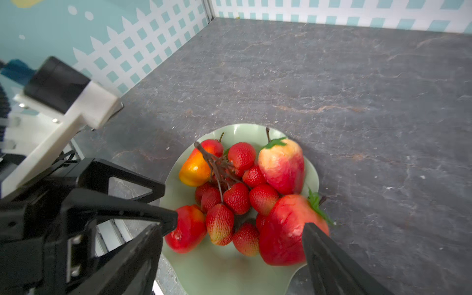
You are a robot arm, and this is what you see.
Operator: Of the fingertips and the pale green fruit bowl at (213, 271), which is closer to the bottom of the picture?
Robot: The pale green fruit bowl at (213, 271) is closer to the bottom edge than the fingertips.
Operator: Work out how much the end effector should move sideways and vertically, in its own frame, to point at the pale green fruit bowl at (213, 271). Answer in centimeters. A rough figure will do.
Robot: To center the pale green fruit bowl at (213, 271) on the tool axis, the gripper moves 2 cm to the left and 14 cm down.
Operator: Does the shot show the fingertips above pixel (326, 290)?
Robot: Yes.
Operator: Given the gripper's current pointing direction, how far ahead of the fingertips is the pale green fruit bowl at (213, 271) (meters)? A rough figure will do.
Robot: 0.05 m from the fingertips.
